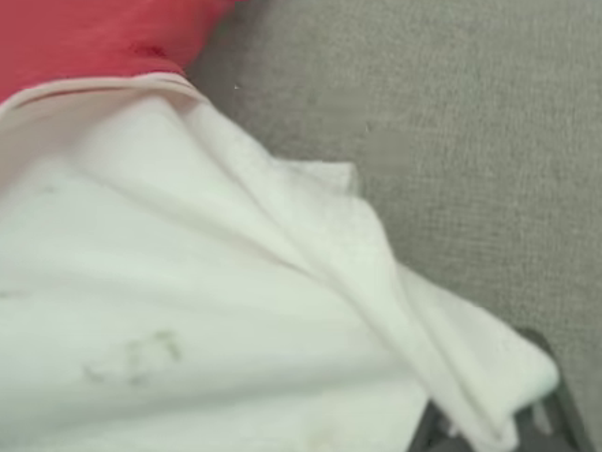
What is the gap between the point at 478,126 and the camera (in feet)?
0.81

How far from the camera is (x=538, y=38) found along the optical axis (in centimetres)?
27.3

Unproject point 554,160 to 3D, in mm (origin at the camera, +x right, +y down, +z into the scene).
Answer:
(91, -26, 234)

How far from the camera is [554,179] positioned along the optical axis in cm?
22.9

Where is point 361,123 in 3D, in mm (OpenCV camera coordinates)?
(22, -38, 254)

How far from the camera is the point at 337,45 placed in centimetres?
28.0

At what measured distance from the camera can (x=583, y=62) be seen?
0.26 metres

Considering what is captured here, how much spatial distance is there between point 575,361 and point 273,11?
0.19 metres

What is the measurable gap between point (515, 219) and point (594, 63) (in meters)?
0.09

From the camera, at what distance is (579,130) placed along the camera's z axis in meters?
0.24

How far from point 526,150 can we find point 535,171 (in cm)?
1.0

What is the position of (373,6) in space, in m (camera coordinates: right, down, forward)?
(0.031, -0.092, 0.294)

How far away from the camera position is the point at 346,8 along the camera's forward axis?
29.4cm

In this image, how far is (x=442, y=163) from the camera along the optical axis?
23.9 cm

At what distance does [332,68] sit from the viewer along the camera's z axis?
272mm
